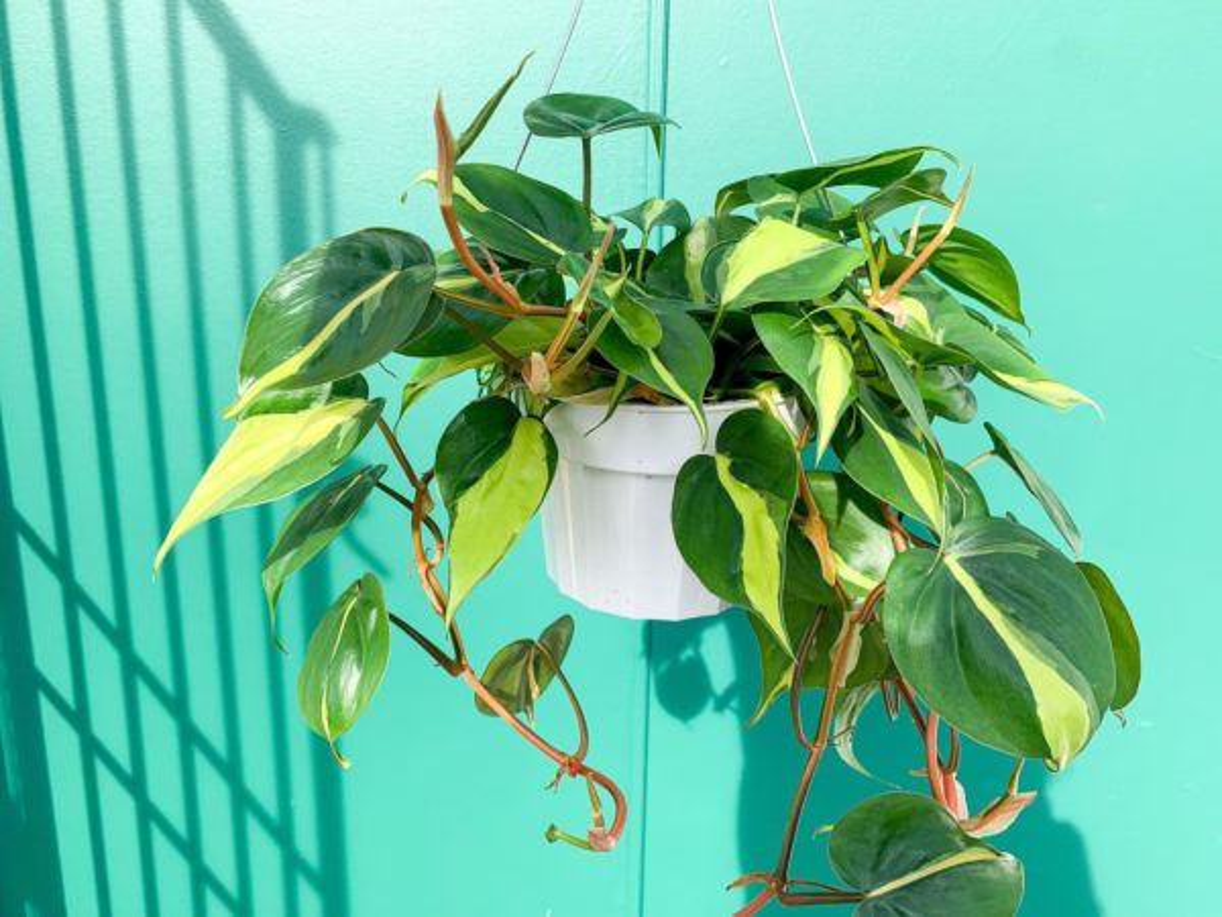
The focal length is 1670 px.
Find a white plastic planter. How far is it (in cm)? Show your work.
Location: (624, 508)
Edges: (624, 404), (626, 616)
Span in pixels = √((626 - 624)² + (616 - 404)²) = 212 px
Real span ≈ 11.8 cm
Depth = focal length · real span / span in pixels = 1670 · 11.8 / 212 = 93.0 cm
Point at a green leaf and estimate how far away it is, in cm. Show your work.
Location: (1003, 638)
Edges: (919, 549), (1090, 736)
Span in pixels = √((1090 - 919)² + (736 - 549)²) = 253 px
Real span ≈ 11.9 cm
Depth = focal length · real span / span in pixels = 1670 · 11.9 / 253 = 78.5 cm
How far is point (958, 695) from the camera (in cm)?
77.4
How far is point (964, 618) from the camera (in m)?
0.79
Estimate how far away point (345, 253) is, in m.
0.79
